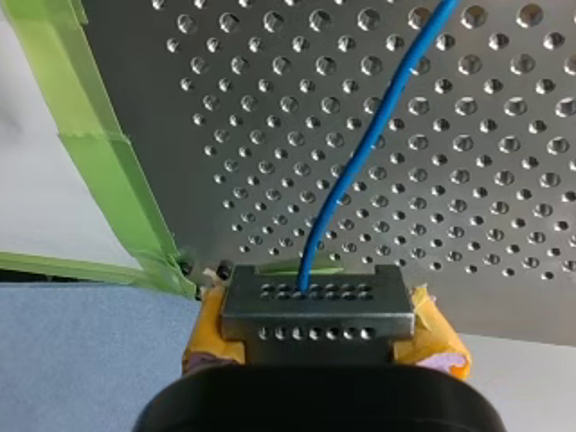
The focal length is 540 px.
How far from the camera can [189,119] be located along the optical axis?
283 mm

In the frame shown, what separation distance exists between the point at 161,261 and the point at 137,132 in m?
0.117

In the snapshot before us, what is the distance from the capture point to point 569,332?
0.328 metres

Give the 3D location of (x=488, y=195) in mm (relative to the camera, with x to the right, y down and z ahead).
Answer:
(100, -10, 267)

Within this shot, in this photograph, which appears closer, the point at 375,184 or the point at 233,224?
the point at 375,184

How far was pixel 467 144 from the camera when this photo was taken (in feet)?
0.826

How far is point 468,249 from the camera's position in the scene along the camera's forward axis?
0.299m

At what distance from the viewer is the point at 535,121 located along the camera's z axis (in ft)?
0.763

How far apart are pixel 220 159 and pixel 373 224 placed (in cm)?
9.2

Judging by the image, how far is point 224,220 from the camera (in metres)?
0.335

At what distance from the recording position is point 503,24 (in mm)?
207

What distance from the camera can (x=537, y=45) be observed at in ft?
0.687

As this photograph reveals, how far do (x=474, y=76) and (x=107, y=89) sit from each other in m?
0.180

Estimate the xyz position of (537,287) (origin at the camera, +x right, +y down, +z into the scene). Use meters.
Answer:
(0.143, 0.041, 0.306)

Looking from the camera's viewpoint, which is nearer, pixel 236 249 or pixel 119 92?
pixel 119 92

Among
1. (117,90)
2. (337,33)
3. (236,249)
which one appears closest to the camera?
(337,33)
